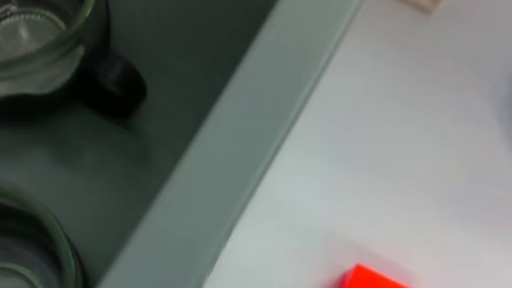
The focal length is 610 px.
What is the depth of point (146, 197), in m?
0.24
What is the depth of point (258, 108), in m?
0.08
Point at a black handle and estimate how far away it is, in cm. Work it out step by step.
Pixel: (110, 85)
Edges: (82, 70), (143, 100)
Span in pixels = √((143 − 82)² + (100 − 70)²) = 68 px
Real span ≈ 2.5 cm
Distance from the camera = focal length × real span / span in pixels = 610 × 2.5 / 68 = 22.4 cm
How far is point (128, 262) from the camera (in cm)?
7.5
